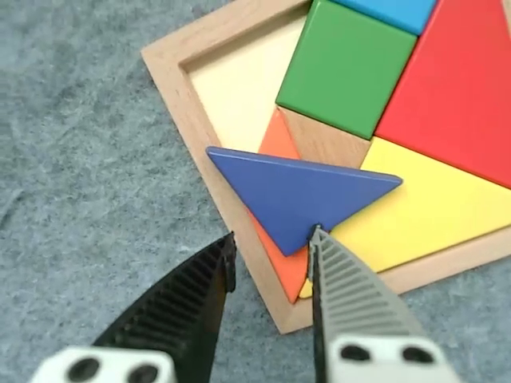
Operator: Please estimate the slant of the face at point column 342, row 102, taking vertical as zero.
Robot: 89 deg
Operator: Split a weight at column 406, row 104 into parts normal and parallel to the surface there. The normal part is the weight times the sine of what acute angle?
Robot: 89 deg
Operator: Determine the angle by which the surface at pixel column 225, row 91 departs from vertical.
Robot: 87 deg
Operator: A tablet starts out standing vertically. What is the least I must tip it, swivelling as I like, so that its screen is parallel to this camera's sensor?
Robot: 74 deg
